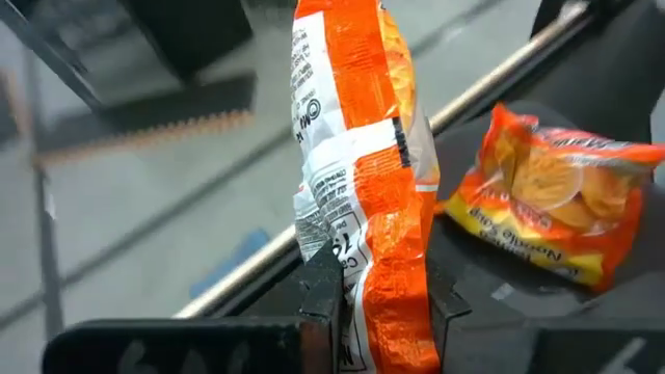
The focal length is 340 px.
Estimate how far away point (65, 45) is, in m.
2.143
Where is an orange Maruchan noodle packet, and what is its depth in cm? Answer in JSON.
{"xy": [546, 198], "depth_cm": 21.6}
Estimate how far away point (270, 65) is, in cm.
204.3
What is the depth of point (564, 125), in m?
0.230
